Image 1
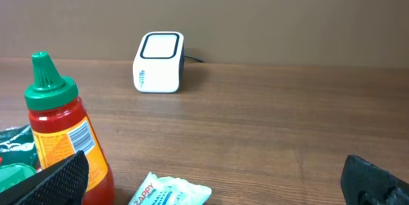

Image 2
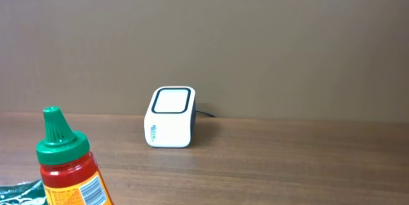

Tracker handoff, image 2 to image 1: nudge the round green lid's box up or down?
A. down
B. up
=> B
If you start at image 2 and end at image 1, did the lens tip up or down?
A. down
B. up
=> A
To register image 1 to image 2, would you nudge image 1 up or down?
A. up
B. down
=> B
